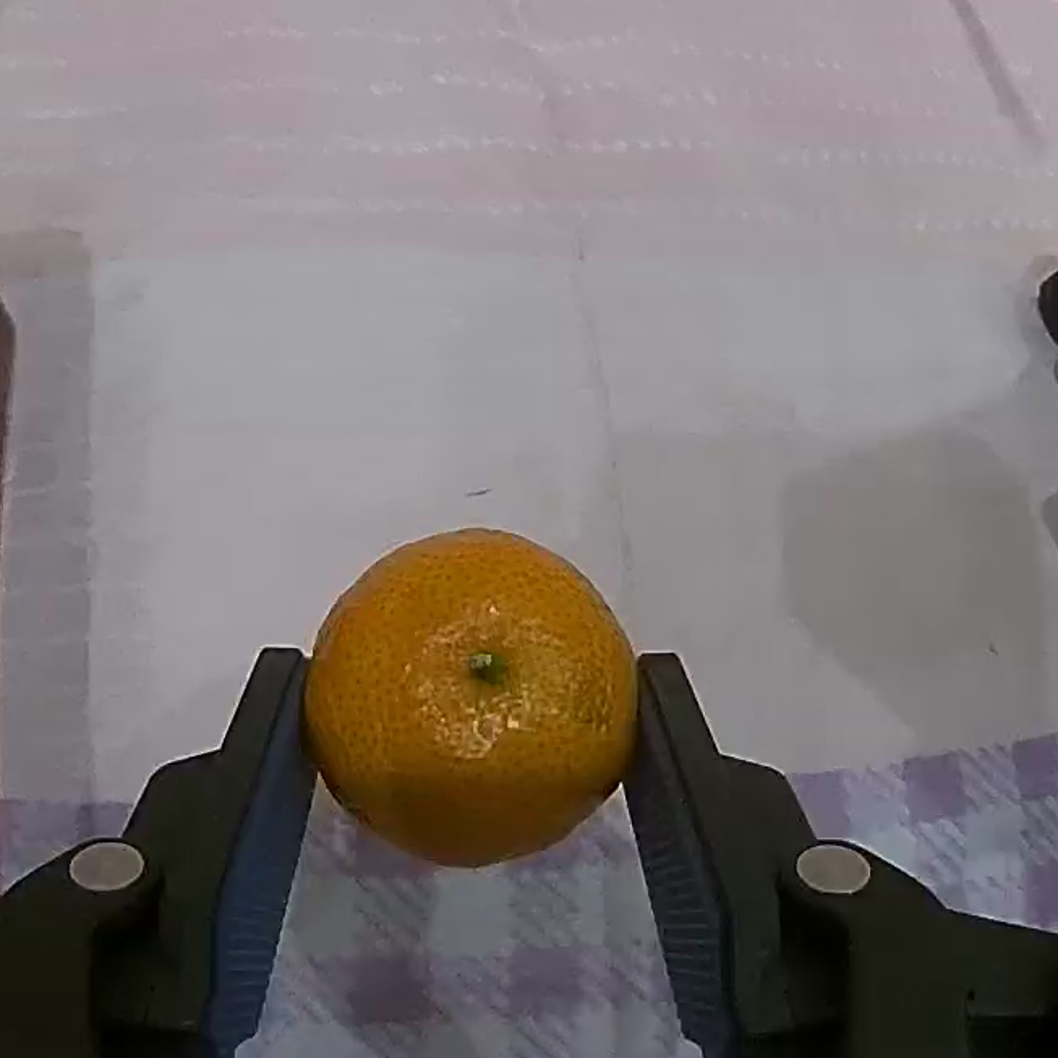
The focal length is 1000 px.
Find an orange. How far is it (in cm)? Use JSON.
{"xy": [473, 684], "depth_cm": 9.5}
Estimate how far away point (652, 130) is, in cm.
23.4
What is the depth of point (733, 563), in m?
0.18
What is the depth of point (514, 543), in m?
0.11
